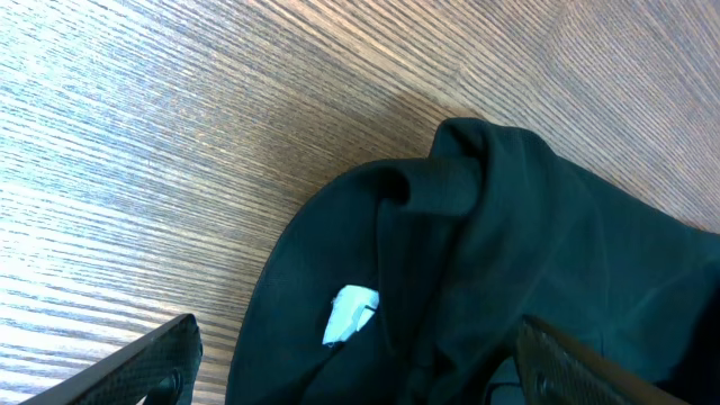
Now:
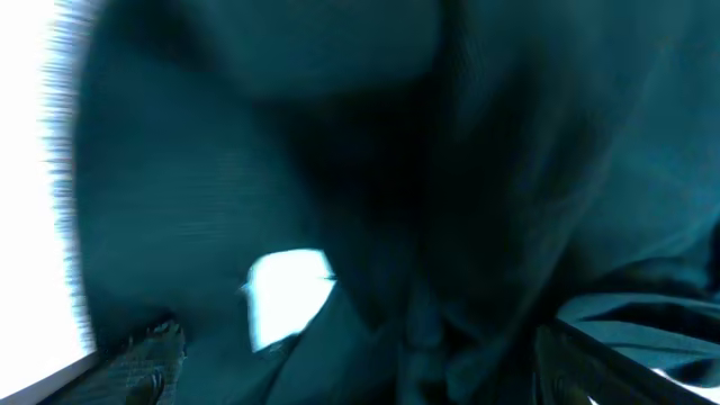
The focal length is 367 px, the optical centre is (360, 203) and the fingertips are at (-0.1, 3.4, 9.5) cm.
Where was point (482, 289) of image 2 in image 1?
[464, 337]
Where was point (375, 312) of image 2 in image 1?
[396, 339]
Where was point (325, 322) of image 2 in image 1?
[362, 337]
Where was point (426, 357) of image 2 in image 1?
[422, 375]
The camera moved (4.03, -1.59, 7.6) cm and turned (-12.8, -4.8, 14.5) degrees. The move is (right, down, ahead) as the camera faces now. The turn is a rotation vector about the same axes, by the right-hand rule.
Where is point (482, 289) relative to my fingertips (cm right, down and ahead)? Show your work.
In image 1: (464, 337)
Lens distortion: small
With the camera's turn undone = (464, 337) rotated by (12.8, 4.8, -14.5) degrees = (512, 220)
Shift in y = 220 - 289 = -69 px
Pixels from centre = 220 - 203 = 17 px
Depth = (focal length * move down - pixels from centre * move ahead) / shift = (367 * (-1.59) - 17 * 7.6) / (-69) = (-583.53 - 129.2) / (-69) = -712.73 / (-69) = 10.3 cm
Right of the camera = (x - centre x) * depth / focal length = (482 - 360) * 10.3 / 367 = 3.4 cm
Down from the camera = (y - centre y) * depth / focal length = (289 - 203) * 10.3 / 367 = 2.4 cm
From the fingertips = (right, down, depth) - fingertips = (3.4, 2.4, 10.3) - (-0.1, 3.4, 9.5) = (3.5, -1.0, 0.8) cm
Between the fingers? maybe
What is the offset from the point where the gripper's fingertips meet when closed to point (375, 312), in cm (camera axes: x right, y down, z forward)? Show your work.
In image 1: (396, 339)
Lens distortion: small
With the camera's turn undone = (396, 339) rotated by (12.8, 4.8, -14.5) degrees = (446, 237)
Shift in y = 237 - 312 = -75 px
Pixels from centre = 237 - 203 = 34 px
Depth = (focal length * move down - pixels from centre * move ahead) / shift = (367 * (-1.59) - 34 * 7.6) / (-75) = (-583.53 - 258.4) / (-75) = -841.93 / (-75) = 11.2 cm
Right of the camera = (x - centre x) * depth / focal length = (375 - 360) * 11.2 / 367 = 0.5 cm
Down from the camera = (y - centre y) * depth / focal length = (312 - 203) * 11.2 / 367 = 3.3 cm
From the fingertips = (right, down, depth) - fingertips = (0.5, 3.3, 11.2) - (-0.1, 3.4, 9.5) = (0.6, -0.1, 1.7) cm
Between the fingers? no
